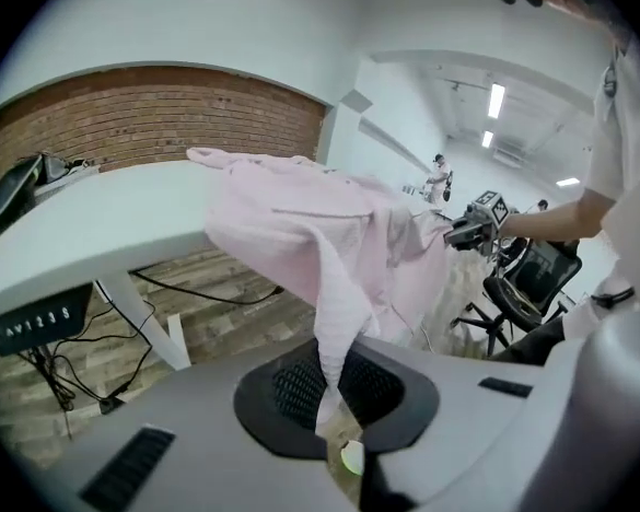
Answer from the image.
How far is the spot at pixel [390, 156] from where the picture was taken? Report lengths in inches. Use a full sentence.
The spot at pixel [390, 156] sits 113.8 in from the camera.
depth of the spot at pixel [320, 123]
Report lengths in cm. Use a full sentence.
The depth of the spot at pixel [320, 123] is 160.8 cm.
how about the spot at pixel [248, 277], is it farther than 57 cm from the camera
Yes.
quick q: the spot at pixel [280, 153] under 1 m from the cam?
No.
